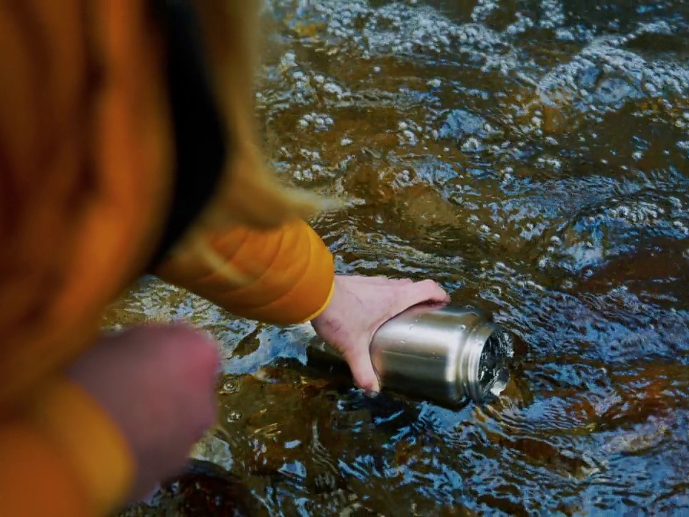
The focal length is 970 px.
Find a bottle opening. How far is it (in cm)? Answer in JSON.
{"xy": [494, 365], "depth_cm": 93.9}
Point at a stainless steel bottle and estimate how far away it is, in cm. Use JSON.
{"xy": [439, 355], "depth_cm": 87.0}
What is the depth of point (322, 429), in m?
0.945
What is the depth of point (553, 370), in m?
0.971
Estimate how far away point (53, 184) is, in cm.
51.1
